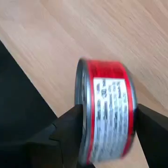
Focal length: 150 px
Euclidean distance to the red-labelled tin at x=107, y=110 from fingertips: 16 mm
